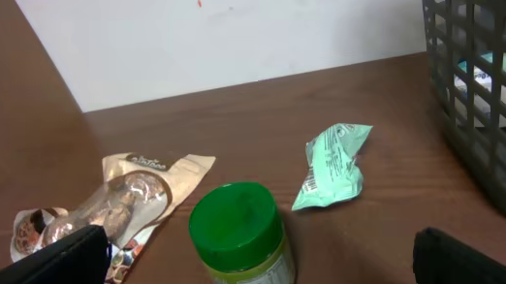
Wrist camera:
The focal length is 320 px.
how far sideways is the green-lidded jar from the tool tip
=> Left by 1.5 centimetres
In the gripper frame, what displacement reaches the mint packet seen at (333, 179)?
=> Right by 6.9 centimetres, down by 9.6 centimetres, forward by 17.3 centimetres
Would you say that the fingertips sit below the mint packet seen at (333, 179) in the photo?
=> Yes
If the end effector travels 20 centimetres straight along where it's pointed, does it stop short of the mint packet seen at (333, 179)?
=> No
